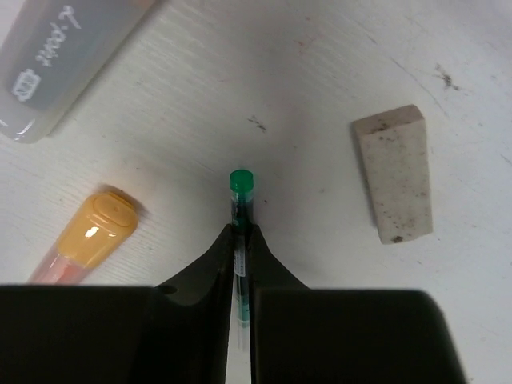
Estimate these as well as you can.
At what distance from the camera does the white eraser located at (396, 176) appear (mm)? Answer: 109 mm or so.
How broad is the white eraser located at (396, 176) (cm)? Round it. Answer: I'd put it at 2 cm.
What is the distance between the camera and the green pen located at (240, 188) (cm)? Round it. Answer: That's 13 cm.
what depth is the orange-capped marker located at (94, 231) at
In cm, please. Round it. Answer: The orange-capped marker located at (94, 231) sits about 13 cm away.
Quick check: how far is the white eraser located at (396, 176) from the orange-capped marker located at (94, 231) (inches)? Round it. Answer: The distance is about 5 in.
